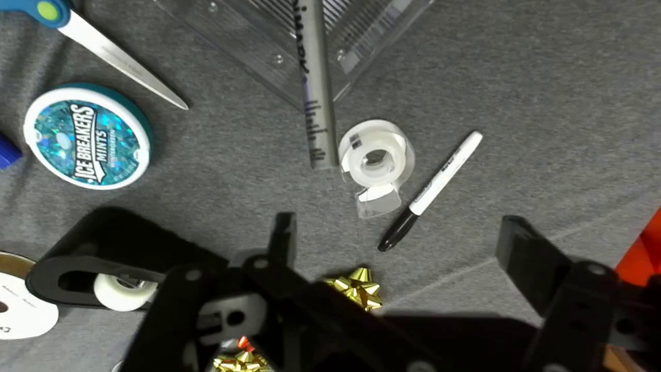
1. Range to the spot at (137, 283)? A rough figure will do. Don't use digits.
Twenty-nine centimetres
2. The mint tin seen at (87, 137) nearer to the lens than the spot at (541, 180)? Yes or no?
Yes
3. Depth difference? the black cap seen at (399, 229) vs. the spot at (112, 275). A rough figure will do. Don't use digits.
Six centimetres
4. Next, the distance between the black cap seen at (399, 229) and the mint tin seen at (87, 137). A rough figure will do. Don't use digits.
Twenty-five centimetres
